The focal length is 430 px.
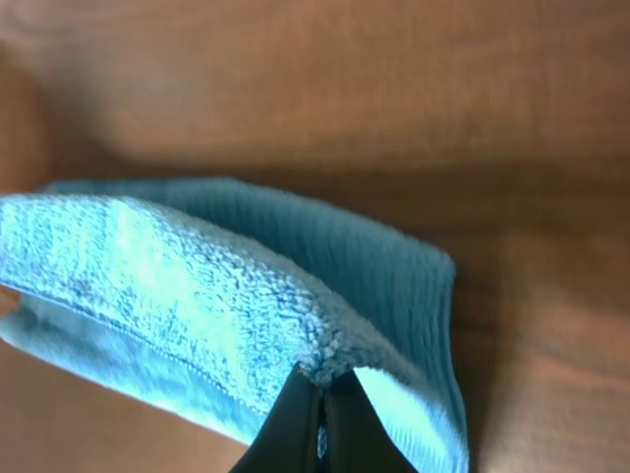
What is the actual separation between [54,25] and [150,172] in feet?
0.58

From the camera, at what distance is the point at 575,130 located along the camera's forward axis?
0.15 metres

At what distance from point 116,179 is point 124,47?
3.53 inches

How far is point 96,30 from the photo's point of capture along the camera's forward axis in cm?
30.0

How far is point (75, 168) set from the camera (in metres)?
0.30

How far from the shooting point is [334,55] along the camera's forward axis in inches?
7.91

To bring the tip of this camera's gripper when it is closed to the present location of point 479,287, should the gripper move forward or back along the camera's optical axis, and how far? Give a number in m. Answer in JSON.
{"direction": "forward", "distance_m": 0.065}

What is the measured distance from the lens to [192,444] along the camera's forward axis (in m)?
0.22

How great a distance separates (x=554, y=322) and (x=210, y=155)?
0.18 m

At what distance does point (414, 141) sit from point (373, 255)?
0.166 feet

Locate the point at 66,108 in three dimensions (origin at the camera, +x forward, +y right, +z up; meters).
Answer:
(0.311, -0.183, 0.094)

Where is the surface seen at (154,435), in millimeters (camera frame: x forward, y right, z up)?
(238, -90, -111)

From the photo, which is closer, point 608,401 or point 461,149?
point 608,401

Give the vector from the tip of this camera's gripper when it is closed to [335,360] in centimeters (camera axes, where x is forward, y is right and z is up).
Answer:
(-0.7, 0.4, 0.9)

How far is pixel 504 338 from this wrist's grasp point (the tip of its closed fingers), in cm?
9.1

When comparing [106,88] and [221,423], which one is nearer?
[221,423]

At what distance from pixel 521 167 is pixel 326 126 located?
3.43 inches

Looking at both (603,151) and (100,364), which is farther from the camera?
(100,364)

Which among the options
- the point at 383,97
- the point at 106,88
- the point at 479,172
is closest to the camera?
the point at 479,172

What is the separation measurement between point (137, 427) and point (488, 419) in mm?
194

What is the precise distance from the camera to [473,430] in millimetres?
157

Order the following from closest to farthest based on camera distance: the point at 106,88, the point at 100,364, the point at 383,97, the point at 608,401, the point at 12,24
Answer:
the point at 608,401, the point at 383,97, the point at 100,364, the point at 106,88, the point at 12,24

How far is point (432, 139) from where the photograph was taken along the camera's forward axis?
17.4 cm

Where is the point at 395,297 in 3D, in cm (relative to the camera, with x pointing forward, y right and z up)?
(17.0, 3.2, -2.4)

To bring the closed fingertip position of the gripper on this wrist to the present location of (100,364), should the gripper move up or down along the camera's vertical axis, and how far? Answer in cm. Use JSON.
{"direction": "down", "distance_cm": 3.9}

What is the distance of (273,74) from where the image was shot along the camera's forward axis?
218 millimetres

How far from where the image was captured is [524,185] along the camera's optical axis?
0.15m
